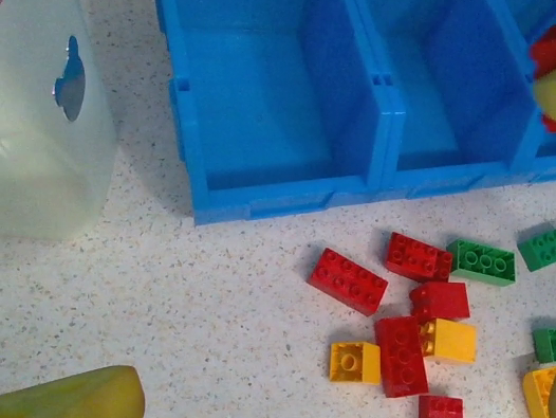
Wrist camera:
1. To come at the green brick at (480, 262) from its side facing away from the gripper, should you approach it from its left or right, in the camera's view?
right
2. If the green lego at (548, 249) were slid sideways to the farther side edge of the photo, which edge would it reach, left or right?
left
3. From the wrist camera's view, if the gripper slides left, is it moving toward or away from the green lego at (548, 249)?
away from
